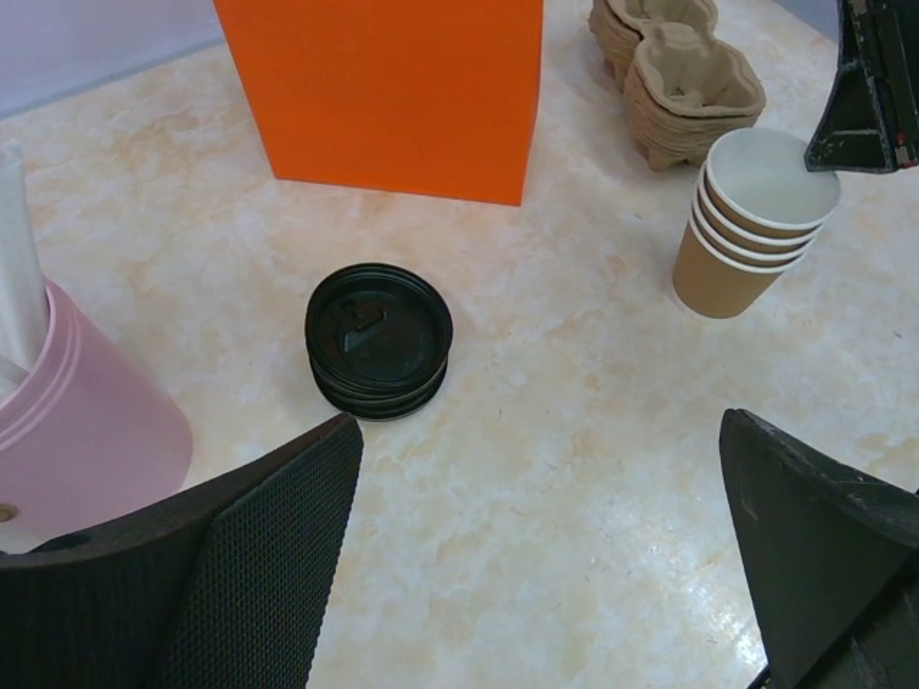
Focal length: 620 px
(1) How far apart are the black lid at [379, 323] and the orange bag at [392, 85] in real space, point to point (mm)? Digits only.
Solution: 170
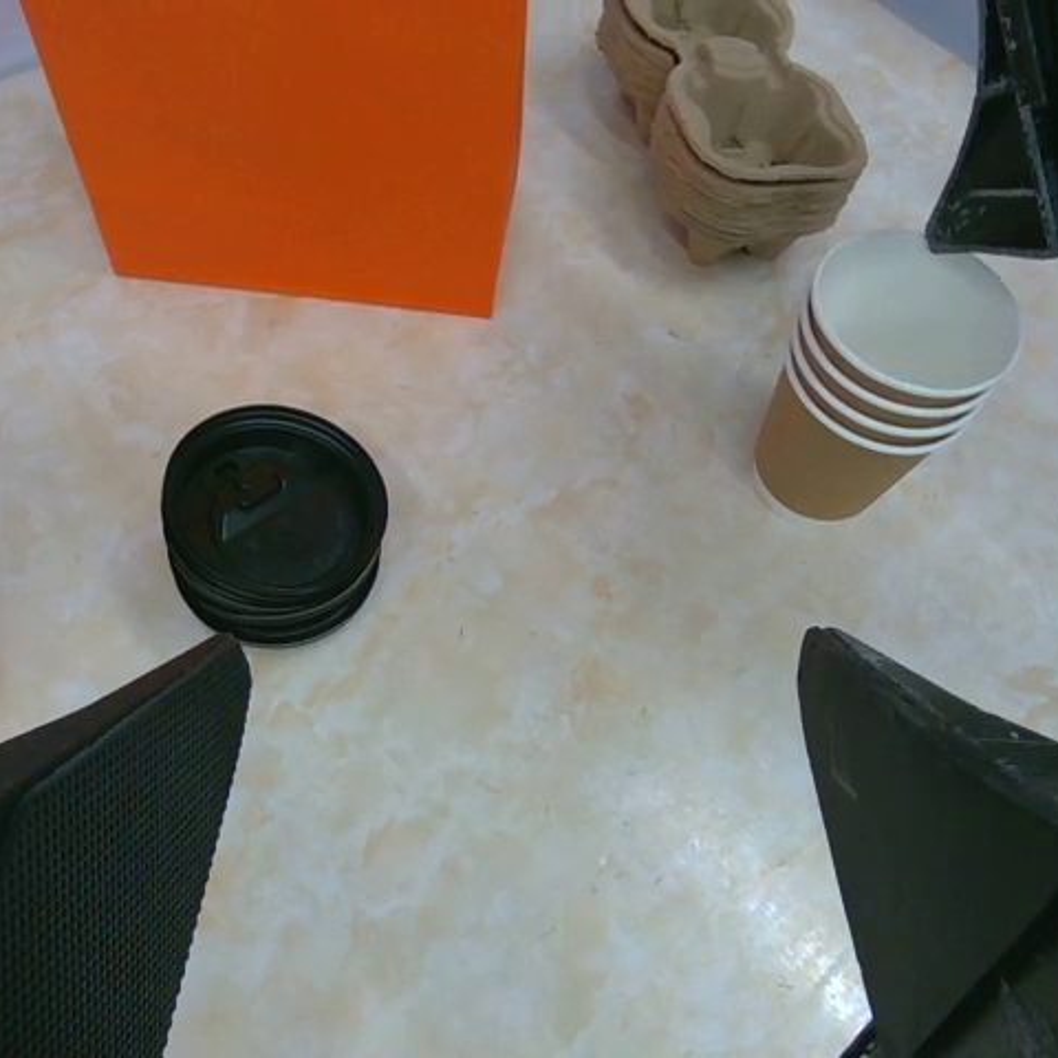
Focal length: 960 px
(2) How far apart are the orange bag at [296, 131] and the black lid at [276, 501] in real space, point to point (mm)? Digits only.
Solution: 172
